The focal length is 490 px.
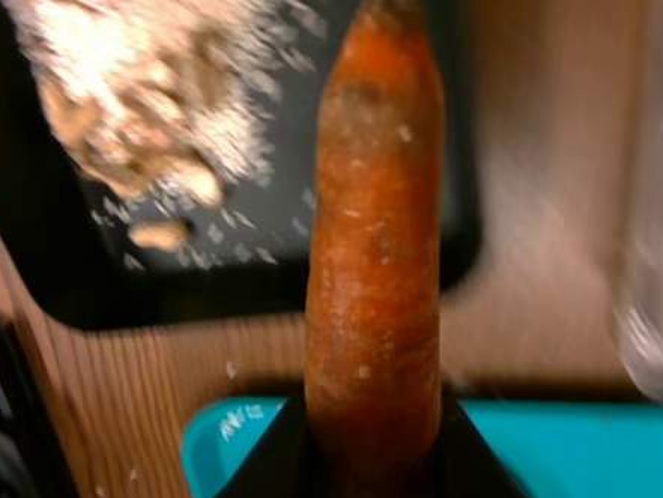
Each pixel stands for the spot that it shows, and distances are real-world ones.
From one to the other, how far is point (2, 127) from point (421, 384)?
0.687 ft

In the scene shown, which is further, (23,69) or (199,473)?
(199,473)

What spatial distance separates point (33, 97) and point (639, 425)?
0.312 m

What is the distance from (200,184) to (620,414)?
223mm

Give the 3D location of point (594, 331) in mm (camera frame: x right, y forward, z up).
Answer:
(121, 214, -38)

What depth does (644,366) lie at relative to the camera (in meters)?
0.211

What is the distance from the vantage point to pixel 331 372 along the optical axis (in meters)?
0.072

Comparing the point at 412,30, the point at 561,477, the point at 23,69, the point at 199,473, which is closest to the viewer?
the point at 412,30

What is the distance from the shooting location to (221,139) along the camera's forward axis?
0.206m

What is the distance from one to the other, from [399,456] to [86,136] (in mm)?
190

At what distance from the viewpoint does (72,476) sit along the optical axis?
0.326 meters

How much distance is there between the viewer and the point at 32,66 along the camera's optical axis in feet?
0.673

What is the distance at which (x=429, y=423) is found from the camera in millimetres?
72

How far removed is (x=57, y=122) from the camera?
0.204 m

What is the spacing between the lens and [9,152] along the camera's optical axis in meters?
0.208

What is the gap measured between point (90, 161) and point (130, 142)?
0.024 m

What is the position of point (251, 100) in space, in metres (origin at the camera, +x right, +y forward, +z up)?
(-0.031, 0.197, 0.059)

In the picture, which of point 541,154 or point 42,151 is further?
point 42,151

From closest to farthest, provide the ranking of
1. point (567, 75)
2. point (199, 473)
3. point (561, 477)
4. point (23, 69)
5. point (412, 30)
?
point (412, 30) < point (567, 75) < point (23, 69) < point (561, 477) < point (199, 473)

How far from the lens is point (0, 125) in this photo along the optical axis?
0.205 metres

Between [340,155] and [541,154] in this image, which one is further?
[541,154]

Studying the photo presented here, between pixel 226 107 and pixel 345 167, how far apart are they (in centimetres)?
14.4

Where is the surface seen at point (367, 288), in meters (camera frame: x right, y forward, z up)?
(0.005, 0.069, -0.006)
